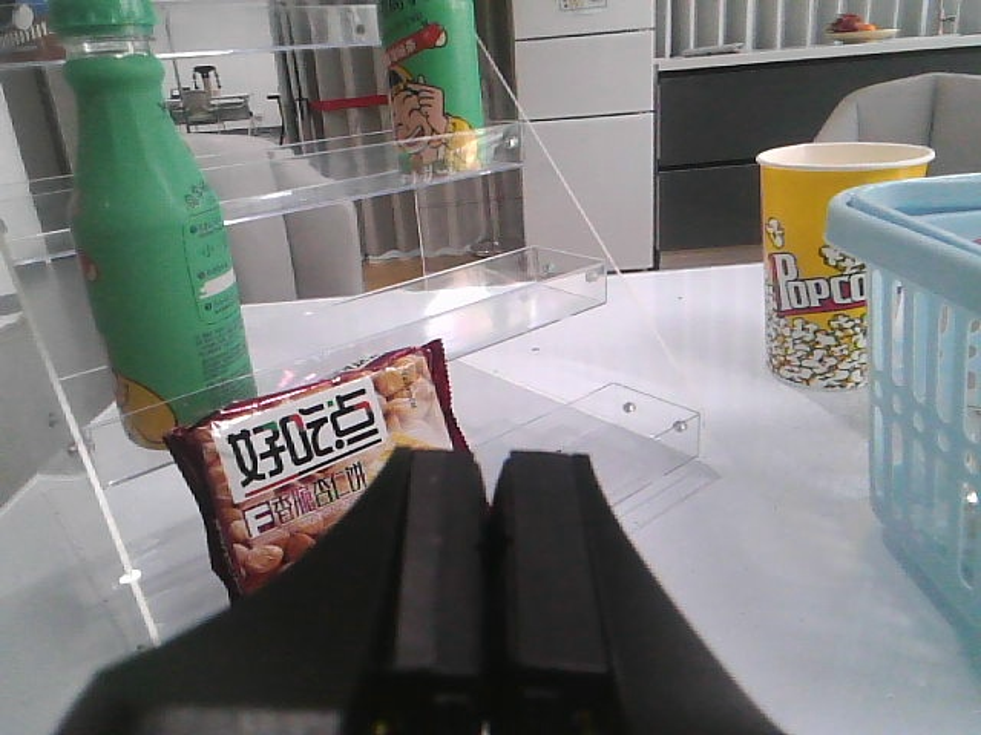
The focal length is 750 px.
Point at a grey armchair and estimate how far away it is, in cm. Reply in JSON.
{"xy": [931, 111], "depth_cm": 155.0}
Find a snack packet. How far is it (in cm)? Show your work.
Pixel: (273, 466)
Edges: (201, 512), (455, 419)
Size in the image = √((455 − 201)² + (512 − 419)²) = 270 px
Real size ≈ 13.2 cm
Depth = focal length × real size ÷ size in the image = 750 × 13.2 ÷ 270 = 36.7 cm
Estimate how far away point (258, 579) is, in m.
0.34
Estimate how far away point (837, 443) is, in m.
0.52
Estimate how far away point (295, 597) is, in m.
0.07
